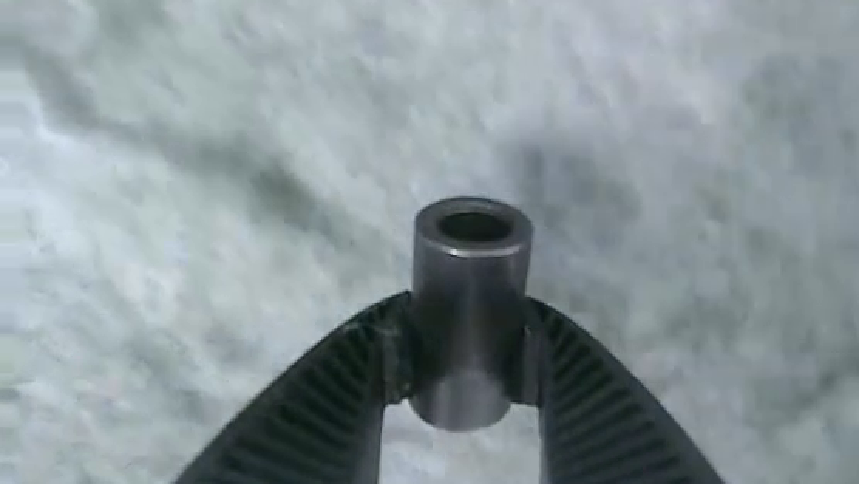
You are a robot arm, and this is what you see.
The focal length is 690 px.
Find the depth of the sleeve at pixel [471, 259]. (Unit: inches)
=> The sleeve at pixel [471, 259] sits about 4.2 in away.
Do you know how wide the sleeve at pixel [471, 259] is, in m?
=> That'd be about 0.019 m.
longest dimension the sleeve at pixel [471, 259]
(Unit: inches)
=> It's about 1.6 in long.
